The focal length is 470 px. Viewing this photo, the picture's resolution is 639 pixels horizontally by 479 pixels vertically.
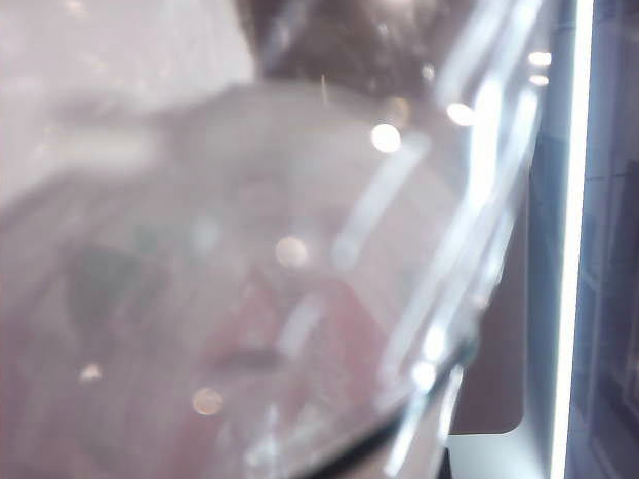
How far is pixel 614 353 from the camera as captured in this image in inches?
115.90

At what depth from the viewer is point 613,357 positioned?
9.686 feet

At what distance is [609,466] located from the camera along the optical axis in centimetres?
298.8

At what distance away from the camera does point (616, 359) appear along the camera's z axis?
115.87 inches

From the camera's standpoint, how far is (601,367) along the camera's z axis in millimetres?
3005

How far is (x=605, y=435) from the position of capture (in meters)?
3.03

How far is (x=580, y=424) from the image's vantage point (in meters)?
3.14
